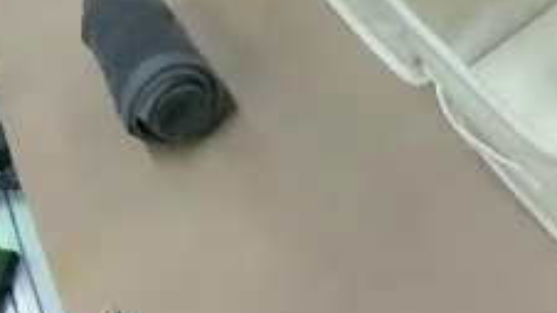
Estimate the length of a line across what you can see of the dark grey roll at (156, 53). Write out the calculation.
Physical size ≈ 7.7 cm
Edge pixels: (109, 87), (185, 33)
Apparent size = √((185 - 109)² + (87 - 33)²) = 93 px
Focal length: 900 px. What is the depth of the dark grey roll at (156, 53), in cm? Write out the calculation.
Distance from the camera = focal length · physical size / apparent size = 900 · 7.7 / 93 = 74.5 cm
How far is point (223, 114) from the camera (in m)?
0.75
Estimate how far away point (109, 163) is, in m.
0.77
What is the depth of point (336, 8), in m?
0.77
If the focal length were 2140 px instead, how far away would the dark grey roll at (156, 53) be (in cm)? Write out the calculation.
Distance from the camera = focal length · physical size / apparent size = 2140 · 7.7 / 93 = 177.2 cm
